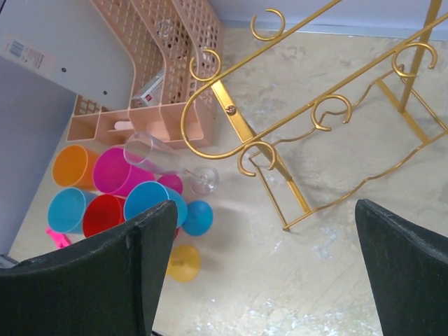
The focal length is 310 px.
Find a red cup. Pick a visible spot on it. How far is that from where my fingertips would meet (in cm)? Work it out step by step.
Where the fingertips would meet: at (265, 204), depth ~ 15.0 cm
Red cup: at (103, 215), depth ~ 53.7 cm
Forward = object depth - fingertip depth = 53.7 - 15.0 = 38.7 cm
Right of the fingertips ~ -29.3 cm
Down from the fingertips ~ 6.0 cm
Distance = sqrt(forward**2 + right**2 + down**2) = sqrt(38.7**2 + (-29.3)**2 + 6.0**2) = 48.9 cm
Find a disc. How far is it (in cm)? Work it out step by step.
Pixel: (183, 267)
Edge pixels: (180, 281), (189, 245)
Span in pixels = sqrt((189 - 180)**2 + (281 - 245)**2) = 37 px
Actual span ~ 7.2 cm
Depth = focal length * actual span / span in pixels = 310 * 7.2 / 37 = 60.3 cm
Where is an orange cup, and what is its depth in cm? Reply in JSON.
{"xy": [76, 159], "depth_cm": 59.4}
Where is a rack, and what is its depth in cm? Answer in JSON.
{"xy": [165, 29], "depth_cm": 66.7}
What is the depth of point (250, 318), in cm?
55.1
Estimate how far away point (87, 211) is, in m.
0.52
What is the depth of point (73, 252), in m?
0.08
